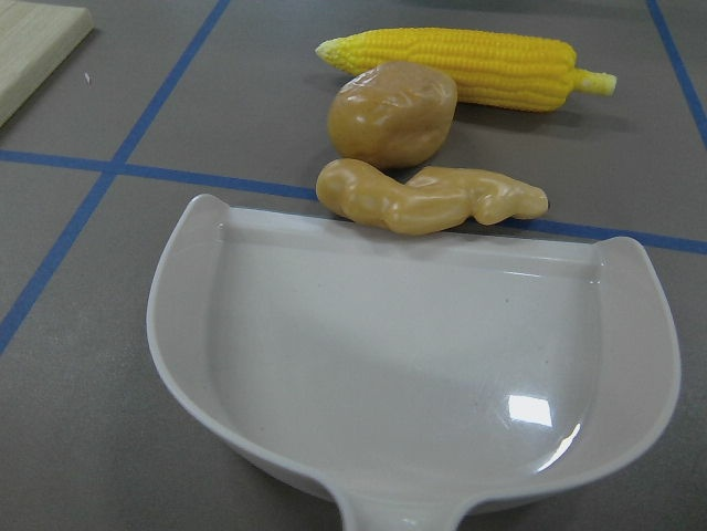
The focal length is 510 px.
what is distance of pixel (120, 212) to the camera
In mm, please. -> About 307 mm.
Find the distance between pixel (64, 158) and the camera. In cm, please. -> About 34 cm.
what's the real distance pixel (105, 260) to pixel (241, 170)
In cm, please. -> About 10 cm.
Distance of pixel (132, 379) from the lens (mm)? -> About 243 mm.
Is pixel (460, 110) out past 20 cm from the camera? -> Yes.
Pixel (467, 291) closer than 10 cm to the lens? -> No.
